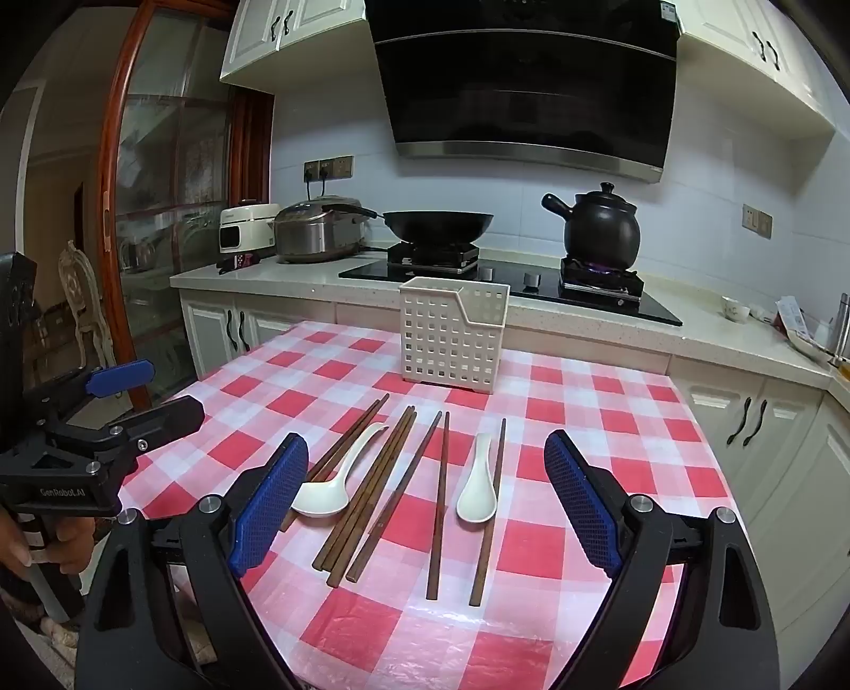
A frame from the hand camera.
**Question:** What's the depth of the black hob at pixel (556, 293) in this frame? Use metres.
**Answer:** 0.668 m

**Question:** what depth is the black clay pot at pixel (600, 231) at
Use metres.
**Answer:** 0.665 m

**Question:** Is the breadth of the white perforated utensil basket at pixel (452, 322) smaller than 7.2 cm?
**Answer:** no

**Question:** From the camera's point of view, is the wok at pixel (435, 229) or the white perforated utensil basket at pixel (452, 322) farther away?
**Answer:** the wok

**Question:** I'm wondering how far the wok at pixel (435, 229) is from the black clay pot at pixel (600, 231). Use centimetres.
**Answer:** 41.0 cm

